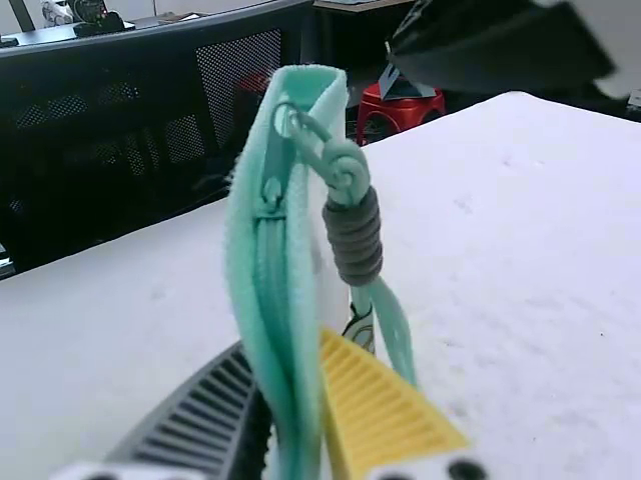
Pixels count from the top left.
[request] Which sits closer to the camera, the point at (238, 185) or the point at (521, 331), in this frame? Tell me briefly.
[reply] Closer: the point at (238, 185)
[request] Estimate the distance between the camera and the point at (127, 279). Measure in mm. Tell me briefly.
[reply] That's 417 millimetres.
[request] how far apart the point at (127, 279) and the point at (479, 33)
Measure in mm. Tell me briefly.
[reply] They're about 381 millimetres apart.
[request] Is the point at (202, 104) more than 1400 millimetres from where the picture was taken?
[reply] no
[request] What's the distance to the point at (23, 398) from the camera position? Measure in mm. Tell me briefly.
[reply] It's about 320 millimetres away.
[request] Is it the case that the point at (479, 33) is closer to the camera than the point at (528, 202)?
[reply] yes
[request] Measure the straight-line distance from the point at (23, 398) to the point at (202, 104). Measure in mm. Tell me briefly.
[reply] It comes to 387 millimetres.
